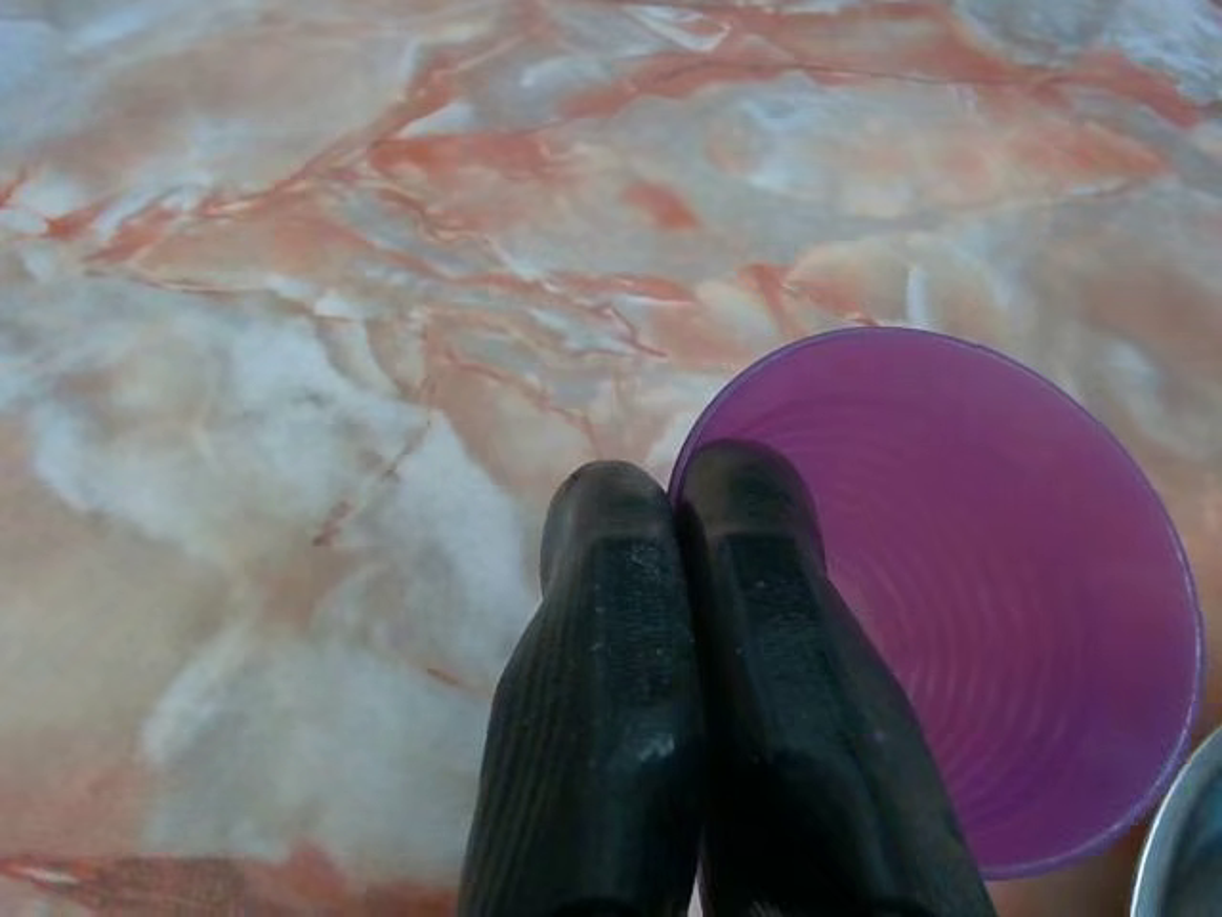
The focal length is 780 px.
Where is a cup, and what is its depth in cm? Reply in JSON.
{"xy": [991, 610], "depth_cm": 13.0}
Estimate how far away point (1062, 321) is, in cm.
26.8
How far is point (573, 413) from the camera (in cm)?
21.5
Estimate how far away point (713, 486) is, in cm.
8.5
